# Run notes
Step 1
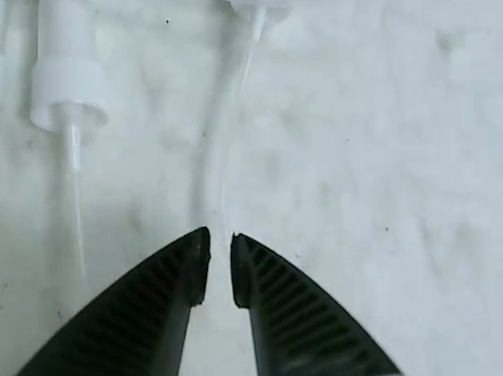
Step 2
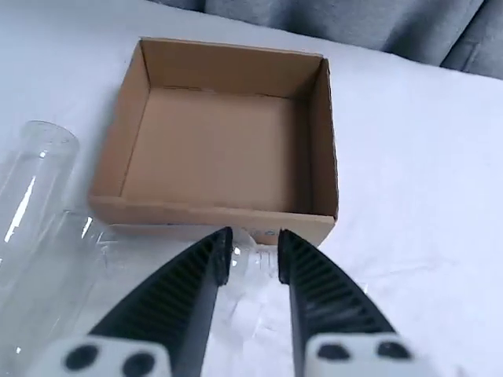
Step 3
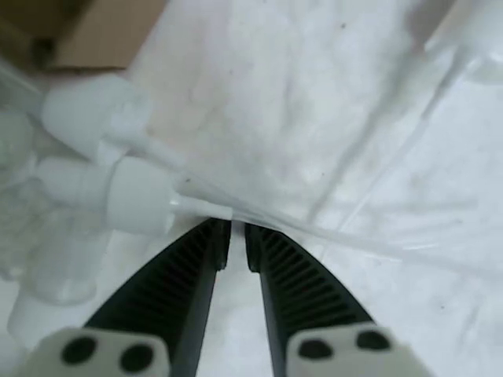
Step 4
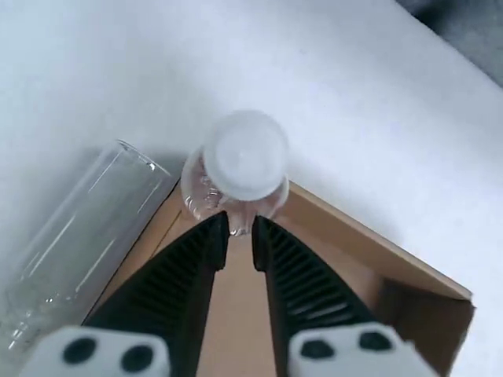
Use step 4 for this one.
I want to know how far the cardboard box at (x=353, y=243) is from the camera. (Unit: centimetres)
20.6 cm

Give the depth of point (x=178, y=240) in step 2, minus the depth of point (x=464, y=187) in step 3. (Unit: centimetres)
13.3 cm

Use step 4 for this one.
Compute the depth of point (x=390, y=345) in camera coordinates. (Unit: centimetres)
7.6 cm

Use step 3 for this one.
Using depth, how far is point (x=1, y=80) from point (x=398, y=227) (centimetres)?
14.0 cm

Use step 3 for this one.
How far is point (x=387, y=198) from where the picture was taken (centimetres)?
13.0 cm

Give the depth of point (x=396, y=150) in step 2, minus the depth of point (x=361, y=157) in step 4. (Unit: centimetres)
7.9 cm

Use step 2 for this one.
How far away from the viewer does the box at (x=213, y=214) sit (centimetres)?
22.8 cm

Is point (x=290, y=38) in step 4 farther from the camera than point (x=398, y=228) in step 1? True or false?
true

